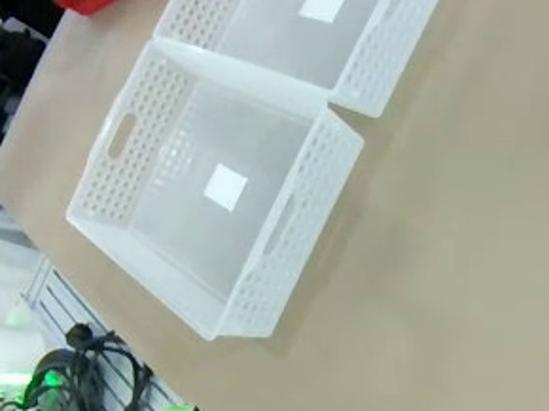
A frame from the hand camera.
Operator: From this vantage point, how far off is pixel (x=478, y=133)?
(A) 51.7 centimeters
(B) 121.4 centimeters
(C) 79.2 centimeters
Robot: (A) 51.7 centimeters
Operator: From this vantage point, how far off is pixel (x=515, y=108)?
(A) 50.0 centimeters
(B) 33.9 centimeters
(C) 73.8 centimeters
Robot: (A) 50.0 centimeters
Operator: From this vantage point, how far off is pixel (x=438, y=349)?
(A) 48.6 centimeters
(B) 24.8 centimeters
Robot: (A) 48.6 centimeters
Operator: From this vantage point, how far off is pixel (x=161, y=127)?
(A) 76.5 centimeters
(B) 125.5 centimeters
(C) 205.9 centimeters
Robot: (A) 76.5 centimeters
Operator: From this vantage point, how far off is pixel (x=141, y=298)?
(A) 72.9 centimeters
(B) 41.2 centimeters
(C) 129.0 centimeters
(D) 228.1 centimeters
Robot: (A) 72.9 centimeters
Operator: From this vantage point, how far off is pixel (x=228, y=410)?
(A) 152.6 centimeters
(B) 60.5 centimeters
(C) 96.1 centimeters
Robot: (B) 60.5 centimeters
